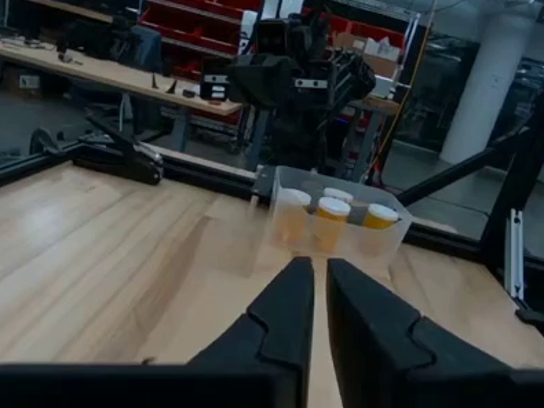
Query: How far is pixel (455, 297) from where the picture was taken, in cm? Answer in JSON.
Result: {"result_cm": 60.8}
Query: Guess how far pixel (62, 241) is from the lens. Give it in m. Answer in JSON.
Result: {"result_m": 0.487}
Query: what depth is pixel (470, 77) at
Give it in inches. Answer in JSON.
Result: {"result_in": 199.3}
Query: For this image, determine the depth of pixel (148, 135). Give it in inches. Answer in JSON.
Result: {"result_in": 148.0}
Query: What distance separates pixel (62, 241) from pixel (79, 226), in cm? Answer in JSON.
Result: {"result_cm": 4.7}
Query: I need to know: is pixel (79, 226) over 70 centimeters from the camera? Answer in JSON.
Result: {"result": false}
